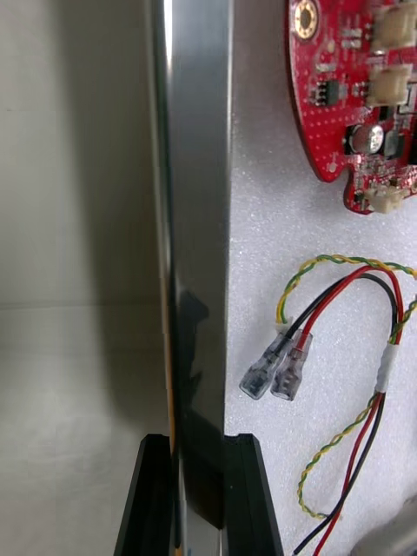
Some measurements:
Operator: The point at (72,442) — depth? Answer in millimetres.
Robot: About 117 mm.
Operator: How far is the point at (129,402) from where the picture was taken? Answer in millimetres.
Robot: The depth is 122 mm.
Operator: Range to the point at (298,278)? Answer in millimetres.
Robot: 142 mm or so.
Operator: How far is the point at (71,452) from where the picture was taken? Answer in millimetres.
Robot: I'd say 118 mm.
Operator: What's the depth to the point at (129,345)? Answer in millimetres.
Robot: That's 114 mm.
